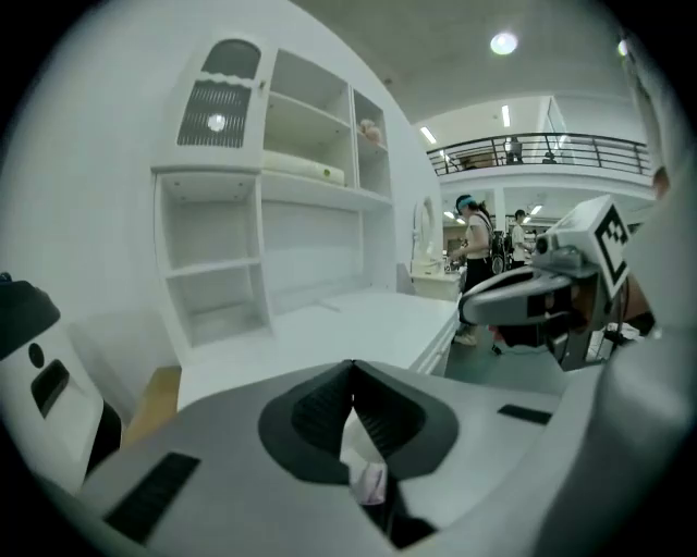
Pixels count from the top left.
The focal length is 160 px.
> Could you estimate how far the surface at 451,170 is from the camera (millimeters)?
3082
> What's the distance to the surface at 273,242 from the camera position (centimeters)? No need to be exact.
68
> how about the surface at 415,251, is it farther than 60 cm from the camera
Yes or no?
Yes
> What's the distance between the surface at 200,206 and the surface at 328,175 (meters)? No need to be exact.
0.48
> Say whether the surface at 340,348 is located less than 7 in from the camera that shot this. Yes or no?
No
